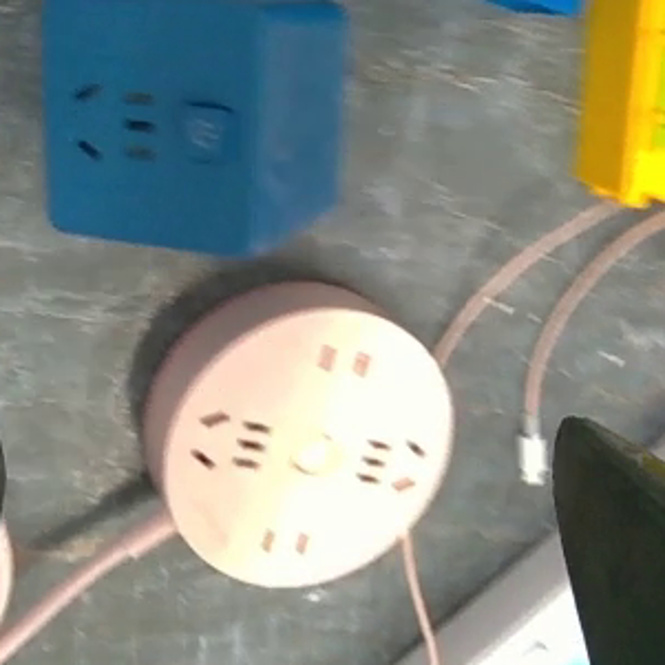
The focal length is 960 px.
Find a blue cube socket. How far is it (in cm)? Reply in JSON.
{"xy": [191, 80], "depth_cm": 21.7}
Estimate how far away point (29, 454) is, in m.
0.310
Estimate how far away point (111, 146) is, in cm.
23.0
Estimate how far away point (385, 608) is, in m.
0.383
